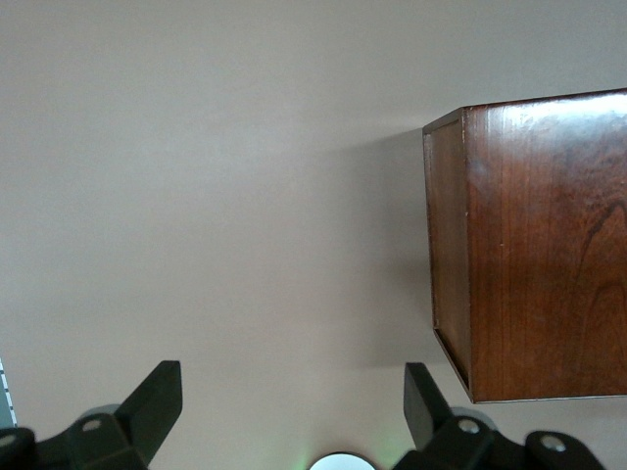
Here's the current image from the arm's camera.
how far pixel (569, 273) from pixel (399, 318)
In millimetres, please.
About 294 millimetres.
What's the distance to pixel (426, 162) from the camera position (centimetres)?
About 59.3 centimetres.
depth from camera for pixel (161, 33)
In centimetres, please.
About 60.1 centimetres.
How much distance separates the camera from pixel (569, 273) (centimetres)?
About 41.5 centimetres.
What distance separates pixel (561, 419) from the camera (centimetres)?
About 66.4 centimetres.
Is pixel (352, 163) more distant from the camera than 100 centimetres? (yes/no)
No.
